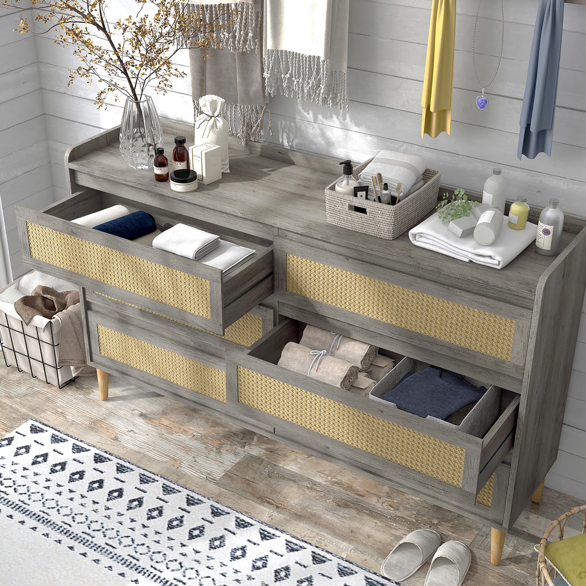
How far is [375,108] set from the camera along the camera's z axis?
2415 millimetres

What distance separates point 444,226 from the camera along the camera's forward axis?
2.15 metres

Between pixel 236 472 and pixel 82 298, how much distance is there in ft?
2.39

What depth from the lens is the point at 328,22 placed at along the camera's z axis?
225cm

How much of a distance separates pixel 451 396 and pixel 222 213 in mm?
798

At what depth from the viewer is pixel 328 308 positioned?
90.9 inches

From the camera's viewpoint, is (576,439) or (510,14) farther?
(576,439)

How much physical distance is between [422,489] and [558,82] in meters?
1.08

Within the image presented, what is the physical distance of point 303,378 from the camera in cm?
218

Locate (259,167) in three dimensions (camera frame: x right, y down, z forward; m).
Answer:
(-0.10, -0.38, 2.58)

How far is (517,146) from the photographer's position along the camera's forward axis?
2.18m

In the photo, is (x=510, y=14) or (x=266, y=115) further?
(x=266, y=115)

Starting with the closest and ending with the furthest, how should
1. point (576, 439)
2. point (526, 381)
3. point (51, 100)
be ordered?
point (526, 381)
point (576, 439)
point (51, 100)

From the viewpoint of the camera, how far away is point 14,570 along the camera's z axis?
7.53ft

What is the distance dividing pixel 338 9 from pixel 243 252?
2.28 feet

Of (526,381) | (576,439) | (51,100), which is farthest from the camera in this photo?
(51,100)

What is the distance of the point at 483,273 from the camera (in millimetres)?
2034

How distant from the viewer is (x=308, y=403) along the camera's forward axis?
2215 mm

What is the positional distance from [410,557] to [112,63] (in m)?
1.68

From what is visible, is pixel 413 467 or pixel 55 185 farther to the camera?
pixel 55 185

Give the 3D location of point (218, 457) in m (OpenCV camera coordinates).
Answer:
(-0.24, 0.52, 2.70)

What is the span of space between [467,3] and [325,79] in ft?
1.44

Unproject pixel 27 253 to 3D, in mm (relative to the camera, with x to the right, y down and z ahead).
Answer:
(-792, -117, 2530)
